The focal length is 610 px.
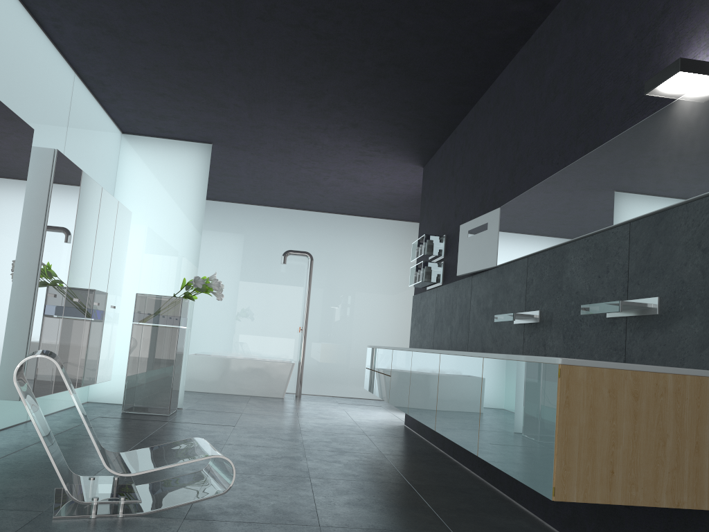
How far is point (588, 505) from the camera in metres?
3.55

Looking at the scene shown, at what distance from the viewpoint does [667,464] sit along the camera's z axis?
2461 millimetres

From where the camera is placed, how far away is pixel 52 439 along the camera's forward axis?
12.3 ft

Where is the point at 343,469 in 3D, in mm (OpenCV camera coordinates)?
(-98, 1636, 5291)

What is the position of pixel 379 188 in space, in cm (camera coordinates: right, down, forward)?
(42, -157, 1056)

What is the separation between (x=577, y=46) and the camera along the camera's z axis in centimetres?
429

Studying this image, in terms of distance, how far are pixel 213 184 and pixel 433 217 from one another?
485 cm

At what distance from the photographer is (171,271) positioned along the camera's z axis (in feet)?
28.3

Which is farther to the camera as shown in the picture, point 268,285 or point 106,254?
point 268,285

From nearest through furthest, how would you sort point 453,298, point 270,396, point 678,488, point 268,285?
point 678,488, point 453,298, point 270,396, point 268,285

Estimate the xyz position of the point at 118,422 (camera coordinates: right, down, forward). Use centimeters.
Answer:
(-262, 159, 680)

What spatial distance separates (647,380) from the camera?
2486 millimetres

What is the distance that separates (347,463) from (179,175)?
5106 millimetres

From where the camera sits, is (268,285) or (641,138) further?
(268,285)

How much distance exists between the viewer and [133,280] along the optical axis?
8540mm

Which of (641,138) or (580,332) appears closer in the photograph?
(641,138)

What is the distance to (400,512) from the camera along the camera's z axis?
13.3 ft

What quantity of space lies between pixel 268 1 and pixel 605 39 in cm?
265

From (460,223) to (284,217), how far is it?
6.47 metres

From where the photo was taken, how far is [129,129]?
8.58 m

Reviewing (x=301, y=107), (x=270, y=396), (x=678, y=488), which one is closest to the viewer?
(x=678, y=488)

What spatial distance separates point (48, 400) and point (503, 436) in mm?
5758

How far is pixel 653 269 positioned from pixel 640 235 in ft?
0.78
